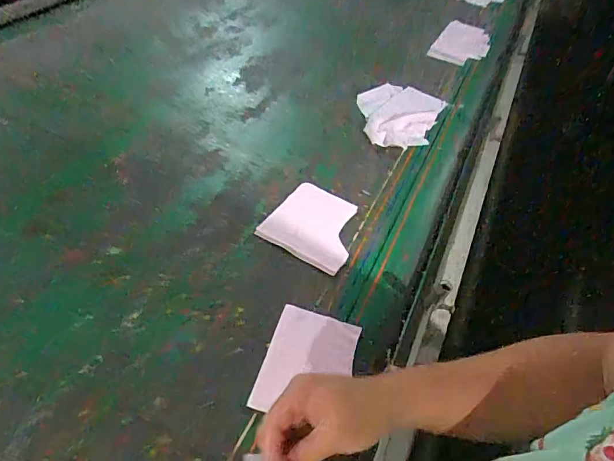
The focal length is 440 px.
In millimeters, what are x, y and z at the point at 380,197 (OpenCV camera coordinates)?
(139, -62, 839)

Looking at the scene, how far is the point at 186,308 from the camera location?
2.053ft

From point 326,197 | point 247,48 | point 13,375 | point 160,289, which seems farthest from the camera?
point 247,48

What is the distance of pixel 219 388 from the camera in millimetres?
553

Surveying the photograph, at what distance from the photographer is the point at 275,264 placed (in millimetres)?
686

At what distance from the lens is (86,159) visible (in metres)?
0.735

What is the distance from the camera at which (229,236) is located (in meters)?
0.734

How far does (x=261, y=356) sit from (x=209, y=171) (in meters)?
0.386

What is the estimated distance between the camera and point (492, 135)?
40.28 inches

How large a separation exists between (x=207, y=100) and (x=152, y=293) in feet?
1.806

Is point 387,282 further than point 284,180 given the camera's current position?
No

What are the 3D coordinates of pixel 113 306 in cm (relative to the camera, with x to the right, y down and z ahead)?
(-26.3, 10.3, 60.7)

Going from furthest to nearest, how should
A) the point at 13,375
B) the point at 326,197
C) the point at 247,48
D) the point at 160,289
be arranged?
the point at 247,48 > the point at 326,197 > the point at 160,289 > the point at 13,375

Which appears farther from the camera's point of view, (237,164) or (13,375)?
(237,164)

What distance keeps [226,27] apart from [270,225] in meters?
0.829

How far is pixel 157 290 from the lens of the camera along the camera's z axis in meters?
0.637

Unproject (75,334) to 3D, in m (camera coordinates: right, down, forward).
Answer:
(-0.292, 0.131, 0.565)

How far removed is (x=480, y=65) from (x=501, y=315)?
0.851m

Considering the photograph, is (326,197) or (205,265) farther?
(326,197)

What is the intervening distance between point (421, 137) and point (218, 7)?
0.727m

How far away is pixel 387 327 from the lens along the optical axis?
0.646 m

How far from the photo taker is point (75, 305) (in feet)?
1.952

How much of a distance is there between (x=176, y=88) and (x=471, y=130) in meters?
0.737
